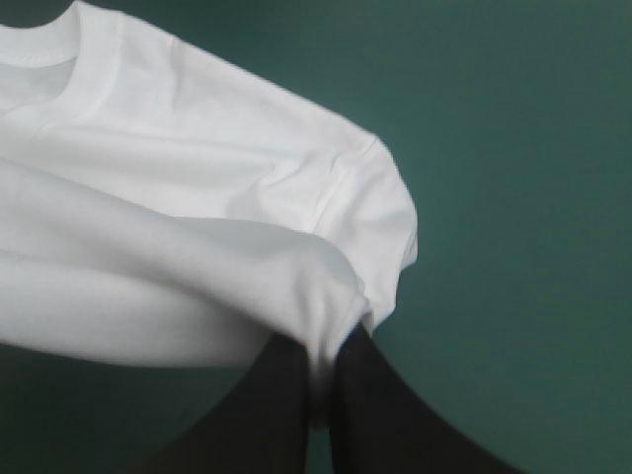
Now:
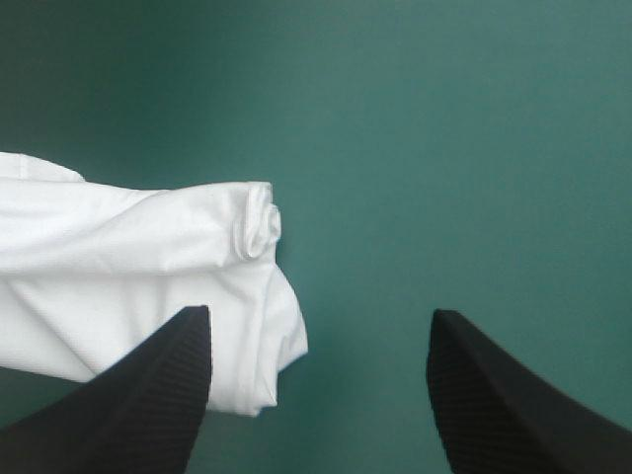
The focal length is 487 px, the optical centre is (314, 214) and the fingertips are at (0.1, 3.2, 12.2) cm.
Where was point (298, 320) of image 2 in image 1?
[415, 232]
